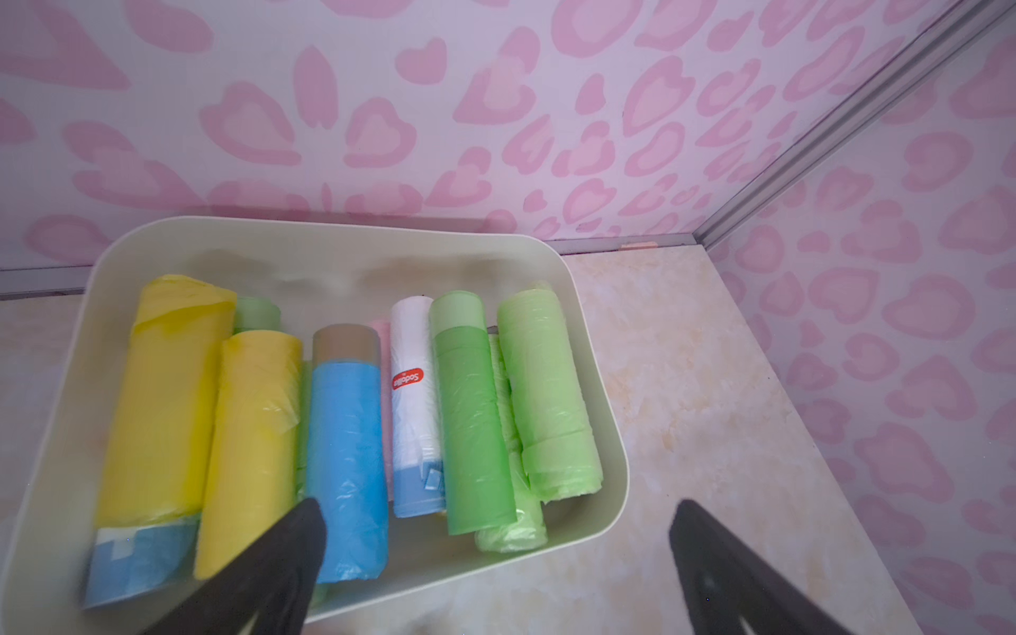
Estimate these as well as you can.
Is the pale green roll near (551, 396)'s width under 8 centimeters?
yes
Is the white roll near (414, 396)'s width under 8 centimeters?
yes
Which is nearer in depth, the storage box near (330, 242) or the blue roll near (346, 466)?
the blue roll
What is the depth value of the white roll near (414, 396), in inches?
9.9 inches
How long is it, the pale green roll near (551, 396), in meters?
0.133 meters
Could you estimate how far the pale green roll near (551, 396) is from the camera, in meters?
0.235 meters
